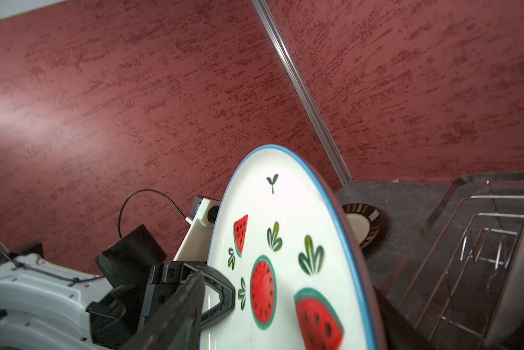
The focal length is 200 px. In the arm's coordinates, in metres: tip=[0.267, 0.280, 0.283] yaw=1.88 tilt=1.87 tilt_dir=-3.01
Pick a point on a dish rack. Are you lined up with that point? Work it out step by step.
Dish rack: pixel (444, 318)
Going straight down, the gripper lands at: (299, 329)
Error right in the picture ≈ 0.123 m
Error up in the picture ≈ 0.155 m
Picture right, in the arm's axes = (cos(yaw), sin(yaw)) = (cos(1.88), sin(1.88)) = (-0.304, 0.953)
Picture up, in the arm's axes = (-sin(yaw), cos(yaw)) = (-0.953, -0.304)
Move = error right * picture right + error up * picture up = 0.123 * (-0.304, 0.953) + 0.155 * (-0.953, -0.304) = (-0.185, 0.070) m
Target = tip + move = (0.267, 0.280) + (-0.185, 0.070) = (0.082, 0.350) m
Distance to move = sqrt((-0.185)^2 + 0.070^2) = 0.198 m
Lined up (within 0.02 m)? 0.198 >= 0.02, so no
